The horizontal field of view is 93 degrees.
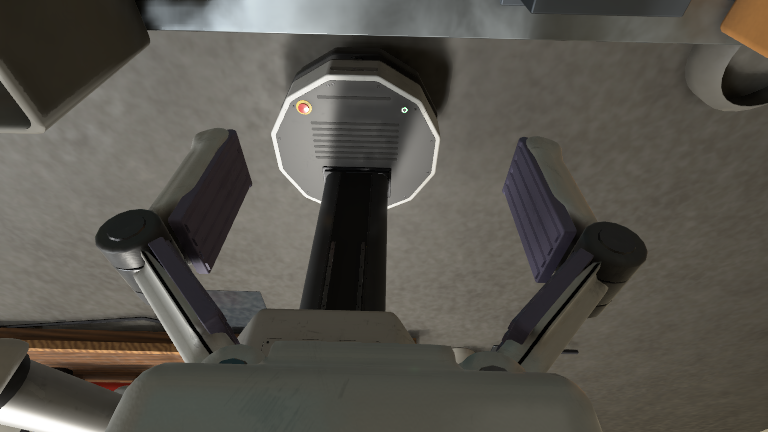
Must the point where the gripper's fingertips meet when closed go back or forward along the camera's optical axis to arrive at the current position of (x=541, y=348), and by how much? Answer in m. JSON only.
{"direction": "back", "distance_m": 0.056}

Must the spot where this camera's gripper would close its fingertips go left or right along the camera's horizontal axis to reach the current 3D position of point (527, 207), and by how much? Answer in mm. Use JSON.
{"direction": "right", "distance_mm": 49}

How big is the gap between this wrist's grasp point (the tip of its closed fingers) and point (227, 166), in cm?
5.1

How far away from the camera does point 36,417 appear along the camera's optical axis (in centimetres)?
39.6

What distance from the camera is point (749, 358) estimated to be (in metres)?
2.860

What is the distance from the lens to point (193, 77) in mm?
1321

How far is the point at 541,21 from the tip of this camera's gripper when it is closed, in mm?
352

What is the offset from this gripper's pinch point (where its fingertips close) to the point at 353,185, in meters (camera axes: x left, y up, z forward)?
(0.099, 0.081, 1.087)

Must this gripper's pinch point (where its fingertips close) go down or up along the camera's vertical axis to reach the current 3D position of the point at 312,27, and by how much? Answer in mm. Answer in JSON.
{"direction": "up", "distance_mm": 181}

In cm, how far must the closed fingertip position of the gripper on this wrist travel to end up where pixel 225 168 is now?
5.2

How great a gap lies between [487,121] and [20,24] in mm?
1359

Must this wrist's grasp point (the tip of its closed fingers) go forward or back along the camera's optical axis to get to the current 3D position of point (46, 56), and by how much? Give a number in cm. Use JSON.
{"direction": "forward", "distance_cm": 14.5}

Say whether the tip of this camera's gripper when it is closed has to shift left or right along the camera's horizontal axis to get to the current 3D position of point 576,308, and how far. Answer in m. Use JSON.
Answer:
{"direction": "right", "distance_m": 0.047}

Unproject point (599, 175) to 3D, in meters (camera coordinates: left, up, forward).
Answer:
(-0.939, 0.177, 1.604)

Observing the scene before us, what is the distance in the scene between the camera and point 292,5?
378mm

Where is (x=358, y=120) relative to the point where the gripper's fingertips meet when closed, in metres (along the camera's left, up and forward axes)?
(0.077, 0.277, 1.011)

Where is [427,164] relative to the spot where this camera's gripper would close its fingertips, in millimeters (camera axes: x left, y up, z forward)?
(-152, 156, 1127)

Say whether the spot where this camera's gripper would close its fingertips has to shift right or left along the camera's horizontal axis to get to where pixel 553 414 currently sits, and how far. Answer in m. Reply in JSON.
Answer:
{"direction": "right", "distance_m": 0.026}

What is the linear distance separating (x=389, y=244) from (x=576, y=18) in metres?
1.630

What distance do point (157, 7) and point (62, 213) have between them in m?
2.014
